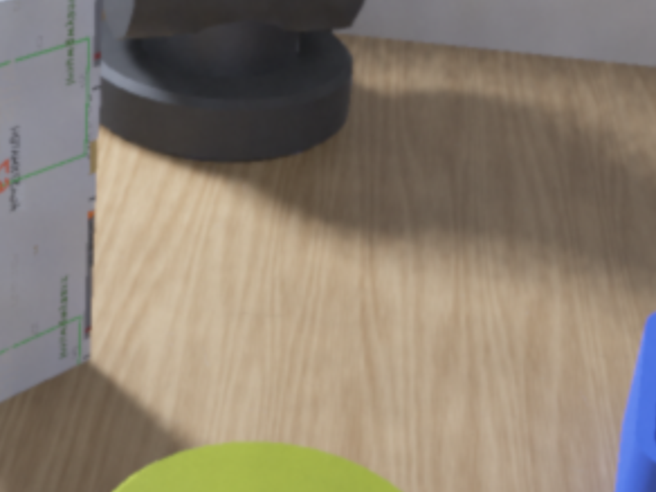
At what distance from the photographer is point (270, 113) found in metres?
0.779

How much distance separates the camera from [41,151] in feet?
1.836

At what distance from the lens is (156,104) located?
0.775 metres

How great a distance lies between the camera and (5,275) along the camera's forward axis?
571 mm

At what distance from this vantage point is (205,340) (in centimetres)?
65.0
